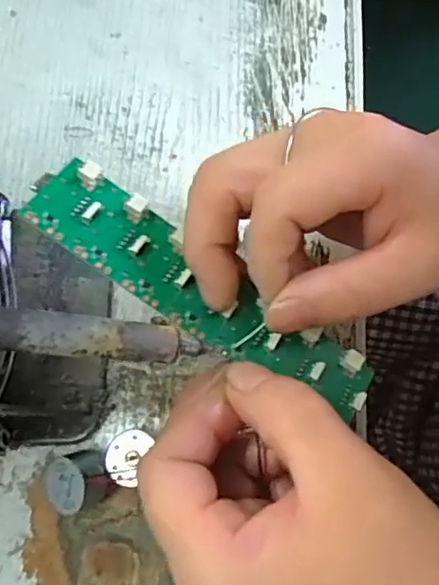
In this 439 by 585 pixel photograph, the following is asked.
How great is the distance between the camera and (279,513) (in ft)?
0.541

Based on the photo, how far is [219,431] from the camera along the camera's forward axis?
0.184 meters

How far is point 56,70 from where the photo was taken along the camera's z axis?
31.1 centimetres

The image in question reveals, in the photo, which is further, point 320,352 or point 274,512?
point 320,352

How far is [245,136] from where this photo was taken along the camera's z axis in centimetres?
29.1

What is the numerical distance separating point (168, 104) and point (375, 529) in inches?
8.91

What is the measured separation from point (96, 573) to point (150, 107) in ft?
0.724

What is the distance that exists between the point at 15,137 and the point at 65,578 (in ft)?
0.688

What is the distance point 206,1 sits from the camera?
307mm

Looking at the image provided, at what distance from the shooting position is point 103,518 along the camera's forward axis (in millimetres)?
262

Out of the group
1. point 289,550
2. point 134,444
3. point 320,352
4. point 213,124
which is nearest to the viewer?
point 289,550

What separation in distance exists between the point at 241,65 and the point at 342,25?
5.8 cm

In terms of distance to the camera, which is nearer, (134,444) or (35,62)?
(134,444)

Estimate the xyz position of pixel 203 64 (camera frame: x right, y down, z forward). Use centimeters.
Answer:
(-0.7, -12.0, 30.0)

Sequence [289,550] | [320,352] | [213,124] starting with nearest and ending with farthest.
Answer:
1. [289,550]
2. [320,352]
3. [213,124]

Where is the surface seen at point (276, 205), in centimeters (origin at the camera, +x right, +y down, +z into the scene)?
(1.8, -2.7, 17.6)

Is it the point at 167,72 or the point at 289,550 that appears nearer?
the point at 289,550

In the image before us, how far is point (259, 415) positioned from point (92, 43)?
9.17 inches

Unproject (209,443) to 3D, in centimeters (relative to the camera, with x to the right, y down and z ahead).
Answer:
(-0.2, 4.6, 18.1)

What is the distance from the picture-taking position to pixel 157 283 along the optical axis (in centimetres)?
20.6

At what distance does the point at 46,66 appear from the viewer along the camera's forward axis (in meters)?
0.312

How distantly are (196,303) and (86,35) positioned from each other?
189 mm

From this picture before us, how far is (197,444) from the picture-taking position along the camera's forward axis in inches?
7.06
